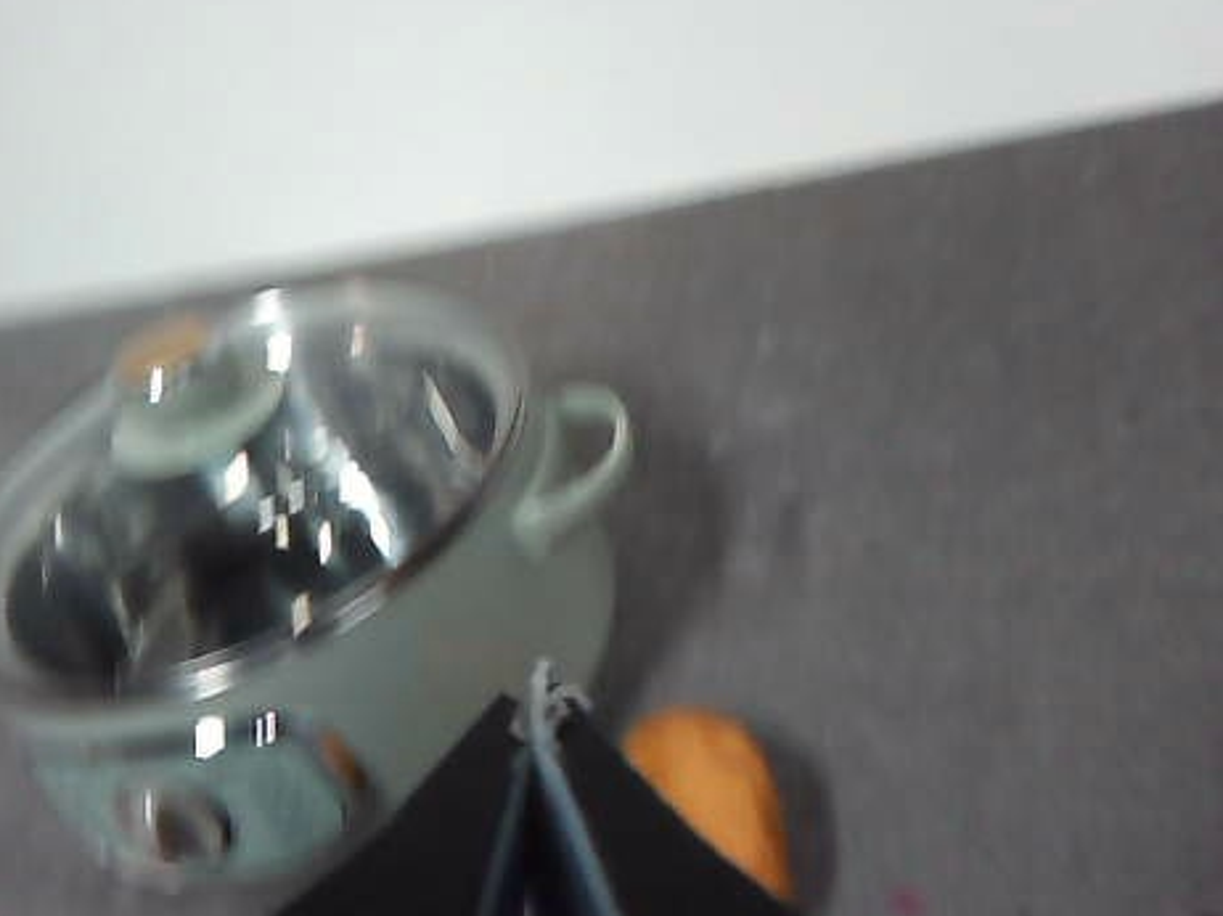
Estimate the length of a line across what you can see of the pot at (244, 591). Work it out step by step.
Physical size: about 21.2 cm
Edge pixels: (24, 738), (534, 390)
Size in the image = sqrt((534 - 24)^2 + (738 - 390)^2) = 617 px
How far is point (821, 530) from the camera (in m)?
0.533
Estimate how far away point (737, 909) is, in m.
0.086
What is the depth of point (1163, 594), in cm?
45.2
